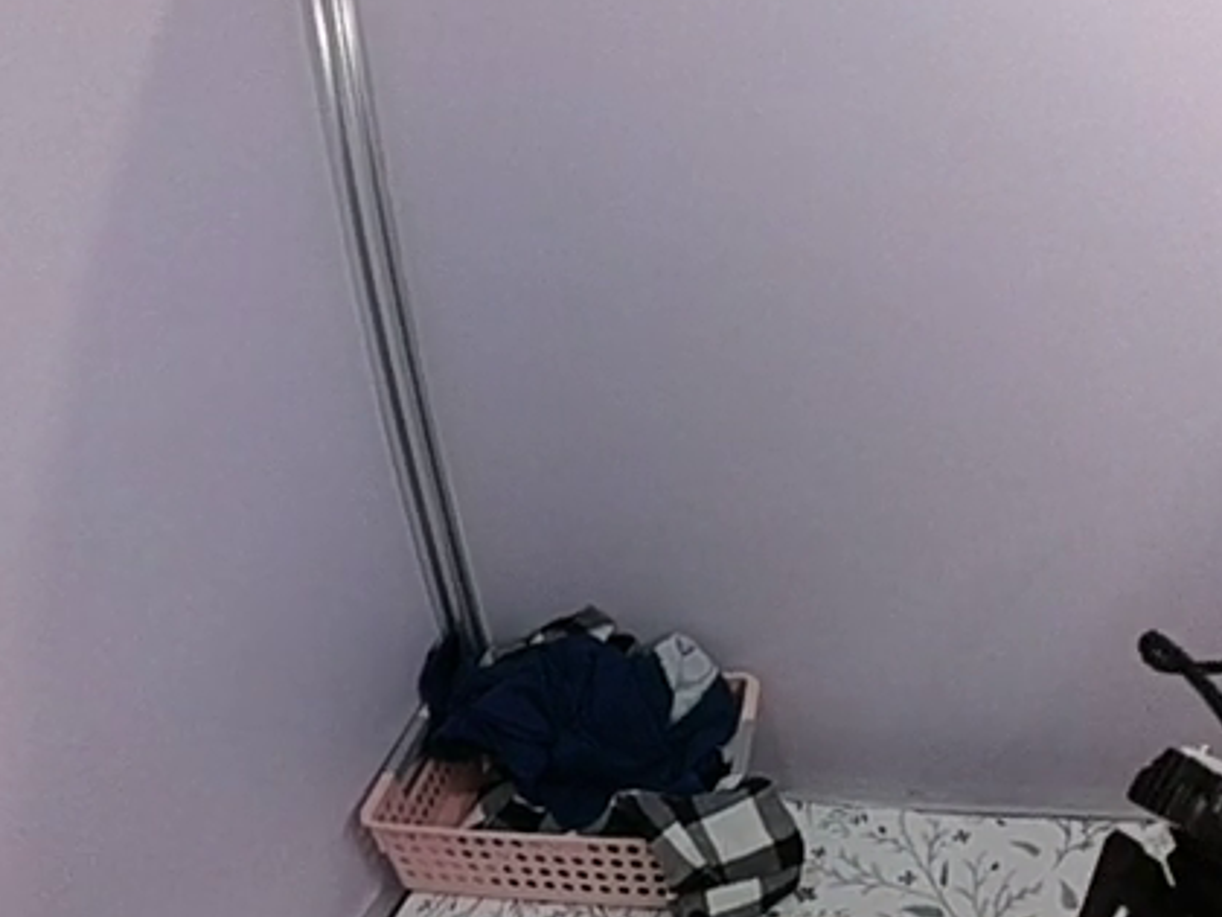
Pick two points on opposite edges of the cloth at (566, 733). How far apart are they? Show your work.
True size ≈ 16.7 cm
Edges: (536, 805), (613, 626)
Apparent size = sqrt((613 - 536)^2 + (805 - 626)^2) = 195 px
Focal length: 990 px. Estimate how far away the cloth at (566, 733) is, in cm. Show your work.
Distance from the camera = focal length * true size / apparent size = 990 * 16.7 / 195 = 84.8 cm
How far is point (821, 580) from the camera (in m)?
0.785
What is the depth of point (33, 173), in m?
0.437
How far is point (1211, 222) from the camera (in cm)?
58.4
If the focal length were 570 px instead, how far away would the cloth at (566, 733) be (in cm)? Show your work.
Distance from the camera = focal length * true size / apparent size = 570 * 16.7 / 195 = 48.8 cm
